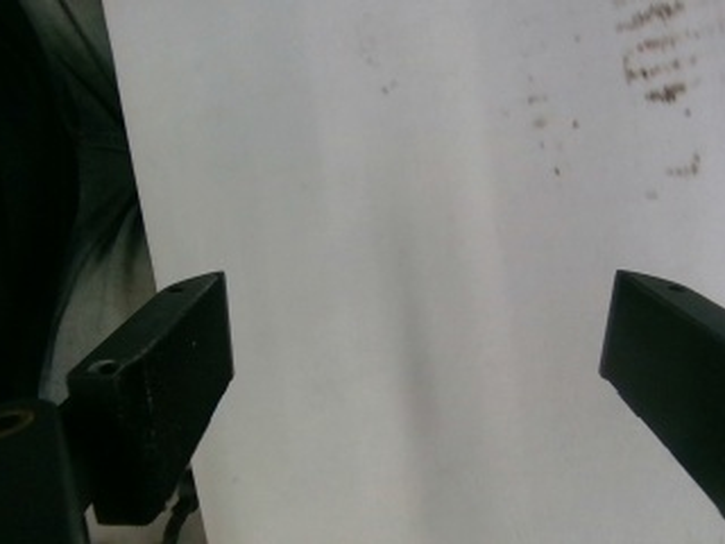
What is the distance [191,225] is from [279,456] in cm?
11.3

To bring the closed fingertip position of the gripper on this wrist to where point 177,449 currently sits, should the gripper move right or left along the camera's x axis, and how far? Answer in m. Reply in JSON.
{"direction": "left", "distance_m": 0.040}

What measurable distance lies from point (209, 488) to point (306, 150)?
16.1 cm

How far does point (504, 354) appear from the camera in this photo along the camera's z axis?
215mm

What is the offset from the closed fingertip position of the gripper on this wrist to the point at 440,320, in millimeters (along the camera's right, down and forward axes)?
(24, 15, 105)

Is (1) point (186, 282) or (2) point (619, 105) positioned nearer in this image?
(1) point (186, 282)

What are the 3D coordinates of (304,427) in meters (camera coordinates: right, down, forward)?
(-0.026, 0.070, 0.224)

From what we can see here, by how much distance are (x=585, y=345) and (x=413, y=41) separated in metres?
0.15

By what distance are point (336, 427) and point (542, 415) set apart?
9.1 cm

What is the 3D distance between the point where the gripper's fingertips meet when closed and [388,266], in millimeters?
107

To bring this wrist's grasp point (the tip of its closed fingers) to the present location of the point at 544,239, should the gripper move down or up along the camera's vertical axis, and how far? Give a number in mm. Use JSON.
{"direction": "up", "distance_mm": 21}

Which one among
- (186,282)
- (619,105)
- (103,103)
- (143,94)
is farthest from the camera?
(103,103)

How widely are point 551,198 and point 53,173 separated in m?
0.30

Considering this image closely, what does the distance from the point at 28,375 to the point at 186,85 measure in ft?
0.67

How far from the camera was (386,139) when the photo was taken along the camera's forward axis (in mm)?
218

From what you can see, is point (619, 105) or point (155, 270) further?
point (155, 270)

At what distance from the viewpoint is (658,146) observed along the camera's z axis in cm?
20.7

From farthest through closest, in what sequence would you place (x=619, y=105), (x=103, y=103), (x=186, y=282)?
(x=103, y=103), (x=619, y=105), (x=186, y=282)

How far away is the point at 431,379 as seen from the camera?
21.8 cm

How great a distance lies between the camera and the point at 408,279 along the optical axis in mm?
218

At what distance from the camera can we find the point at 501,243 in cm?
21.4

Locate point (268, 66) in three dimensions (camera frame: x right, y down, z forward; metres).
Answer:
(-0.042, -0.093, 0.223)

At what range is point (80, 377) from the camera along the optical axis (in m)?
0.07

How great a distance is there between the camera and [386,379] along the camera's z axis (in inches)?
8.67

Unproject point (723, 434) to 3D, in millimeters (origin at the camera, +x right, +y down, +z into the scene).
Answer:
(53, 24, 71)

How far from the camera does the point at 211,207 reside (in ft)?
0.74

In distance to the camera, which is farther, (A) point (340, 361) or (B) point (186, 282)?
(A) point (340, 361)
